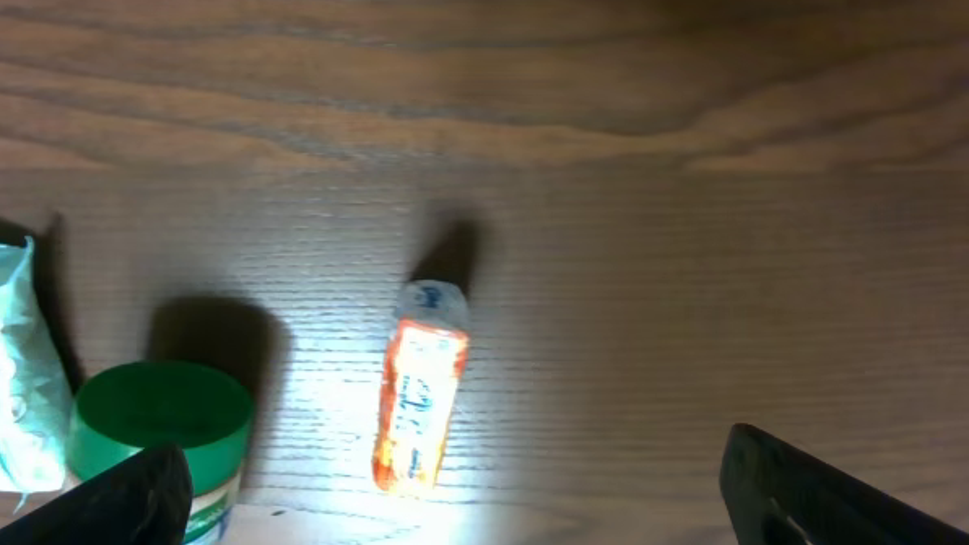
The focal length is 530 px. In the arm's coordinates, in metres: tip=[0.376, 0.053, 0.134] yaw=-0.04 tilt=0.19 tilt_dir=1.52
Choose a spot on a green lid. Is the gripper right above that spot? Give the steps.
Green lid: pixel (150, 402)
Spot straight below the gripper: (444, 319)
Offset right in the image ≈ -0.117 m
Offset up in the image ≈ -0.038 m
Image right, in the arm's axes = (cos(yaw), sin(yaw)) = (cos(-0.04), sin(-0.04)) = (0.999, -0.040)
Image up, in the arm's axes = (-sin(yaw), cos(yaw)) = (0.040, 0.999)
Move = offset right * image right + offset up * image up = -0.117 * (0.999, -0.040) + (-0.038) * (0.040, 0.999) = (-0.118, -0.033) m
New position = tip + move = (0.376, 0.053) + (-0.118, -0.033) = (0.258, 0.020) m
Length of the move = sqrt((-0.118)^2 + (-0.033)^2) = 0.123 m
Lined up (within 0.02 m)? 0.123 >= 0.02, so no
